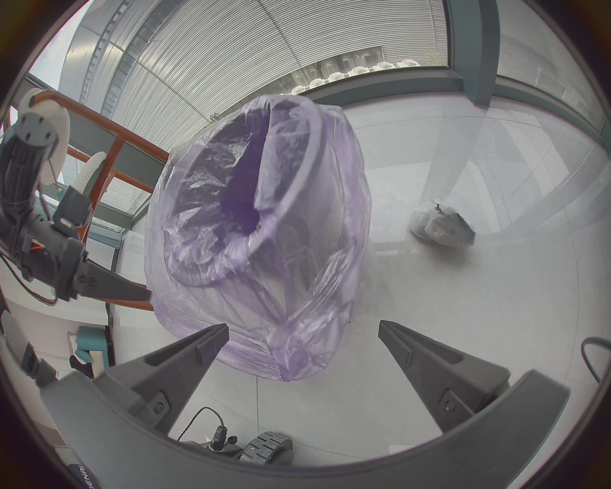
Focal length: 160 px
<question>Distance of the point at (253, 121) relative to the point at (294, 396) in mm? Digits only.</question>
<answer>486</answer>
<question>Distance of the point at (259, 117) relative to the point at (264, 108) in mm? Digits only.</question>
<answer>14</answer>
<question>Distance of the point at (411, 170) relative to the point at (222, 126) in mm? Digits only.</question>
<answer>360</answer>
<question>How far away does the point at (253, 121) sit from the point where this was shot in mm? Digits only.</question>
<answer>180</answer>
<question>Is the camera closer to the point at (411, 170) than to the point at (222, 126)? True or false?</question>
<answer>False</answer>
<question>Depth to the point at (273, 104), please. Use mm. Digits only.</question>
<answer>146</answer>
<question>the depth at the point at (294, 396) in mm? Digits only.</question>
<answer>270</answer>
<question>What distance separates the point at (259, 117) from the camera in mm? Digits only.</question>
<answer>173</answer>
